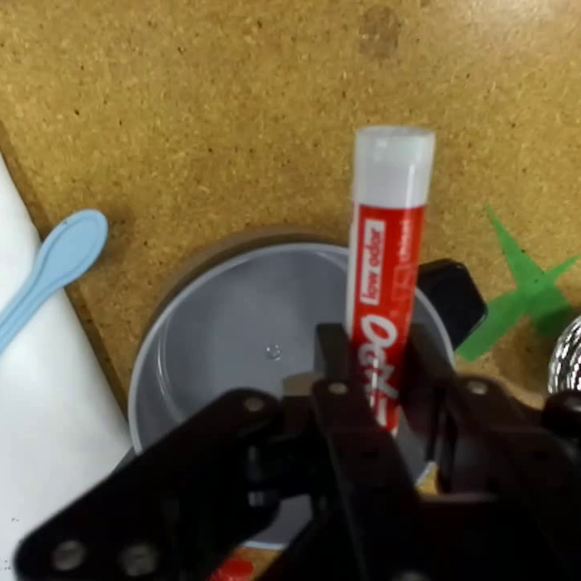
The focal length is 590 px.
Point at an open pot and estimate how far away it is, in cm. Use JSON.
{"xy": [237, 323], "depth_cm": 26.7}
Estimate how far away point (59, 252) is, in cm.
23.4
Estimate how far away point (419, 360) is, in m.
0.15
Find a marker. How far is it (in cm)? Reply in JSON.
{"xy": [389, 234], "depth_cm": 14.1}
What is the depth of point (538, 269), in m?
0.29
